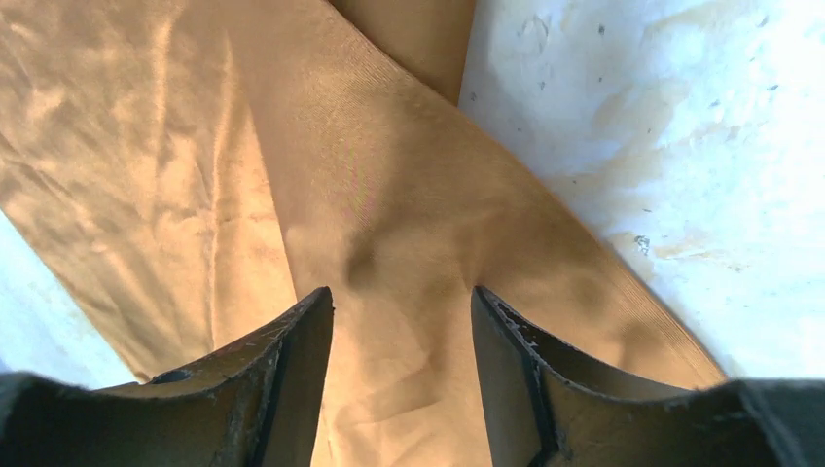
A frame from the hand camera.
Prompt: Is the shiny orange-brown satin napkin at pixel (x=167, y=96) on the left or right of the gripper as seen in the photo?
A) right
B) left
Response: B

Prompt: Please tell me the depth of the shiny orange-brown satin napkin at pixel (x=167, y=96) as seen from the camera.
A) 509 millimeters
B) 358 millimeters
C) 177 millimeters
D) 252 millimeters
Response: C

